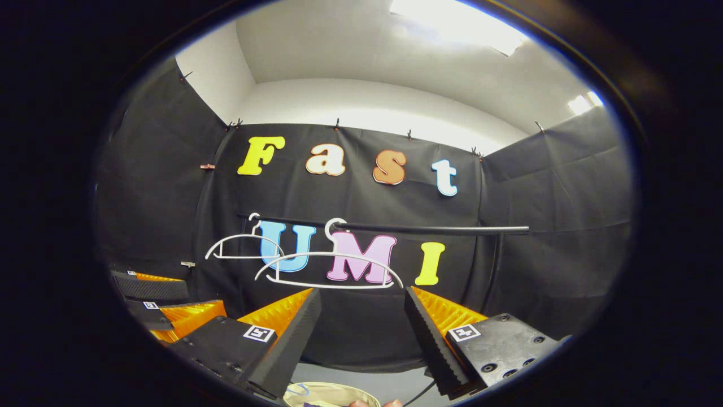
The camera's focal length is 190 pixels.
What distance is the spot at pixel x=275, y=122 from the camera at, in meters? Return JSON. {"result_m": 1.138}
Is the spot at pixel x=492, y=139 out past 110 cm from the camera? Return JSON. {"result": true}
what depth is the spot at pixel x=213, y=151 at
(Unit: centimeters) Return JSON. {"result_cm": 79.3}
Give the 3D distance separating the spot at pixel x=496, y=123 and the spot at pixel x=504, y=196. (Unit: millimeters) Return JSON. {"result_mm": 1770}
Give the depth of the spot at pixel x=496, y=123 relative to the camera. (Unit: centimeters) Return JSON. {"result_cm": 172.7}
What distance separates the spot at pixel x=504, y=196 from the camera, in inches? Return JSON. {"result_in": 35.3}
